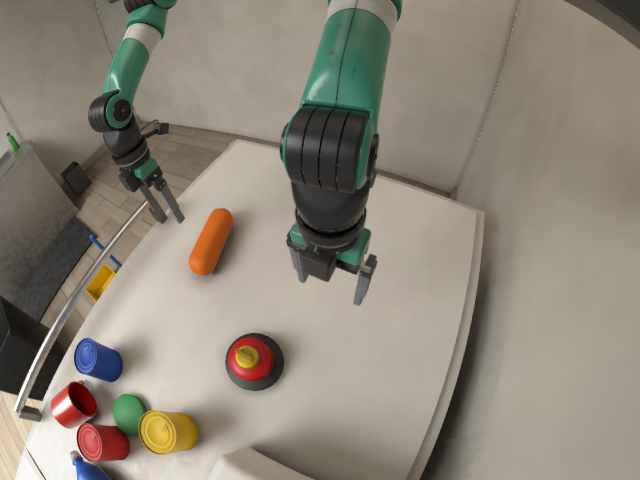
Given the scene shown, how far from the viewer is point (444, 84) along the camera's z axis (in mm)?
1307

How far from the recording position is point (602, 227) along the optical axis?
0.812 ft

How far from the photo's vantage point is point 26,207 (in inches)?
54.55

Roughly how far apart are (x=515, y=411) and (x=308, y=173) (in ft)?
1.59

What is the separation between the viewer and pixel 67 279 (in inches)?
60.78

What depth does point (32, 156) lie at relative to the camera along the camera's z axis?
1.31m

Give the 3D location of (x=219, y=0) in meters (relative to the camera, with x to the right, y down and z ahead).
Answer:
(-0.728, -1.735, 1.334)

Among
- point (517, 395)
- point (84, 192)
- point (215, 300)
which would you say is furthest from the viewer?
point (84, 192)

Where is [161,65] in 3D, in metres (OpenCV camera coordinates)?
(-1.604, -1.766, 2.029)

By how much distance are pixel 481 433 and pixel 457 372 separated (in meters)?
0.14

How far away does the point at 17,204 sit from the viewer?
50.60 inches

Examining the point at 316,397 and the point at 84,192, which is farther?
the point at 84,192

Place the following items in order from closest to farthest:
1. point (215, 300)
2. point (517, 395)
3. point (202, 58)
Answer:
point (517, 395) < point (215, 300) < point (202, 58)

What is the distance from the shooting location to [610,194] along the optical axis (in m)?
0.23

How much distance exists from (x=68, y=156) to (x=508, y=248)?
3.94 meters

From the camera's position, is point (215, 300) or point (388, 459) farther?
point (215, 300)

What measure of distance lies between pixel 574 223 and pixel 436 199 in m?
0.40

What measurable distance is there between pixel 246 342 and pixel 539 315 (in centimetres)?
54.0

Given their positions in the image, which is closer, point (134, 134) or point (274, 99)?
point (134, 134)

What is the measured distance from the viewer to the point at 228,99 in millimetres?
2118

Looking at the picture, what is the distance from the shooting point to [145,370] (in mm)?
457

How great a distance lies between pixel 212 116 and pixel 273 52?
1.08 meters

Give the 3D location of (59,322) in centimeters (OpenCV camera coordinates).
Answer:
(-62.8, 19.9, 41.9)
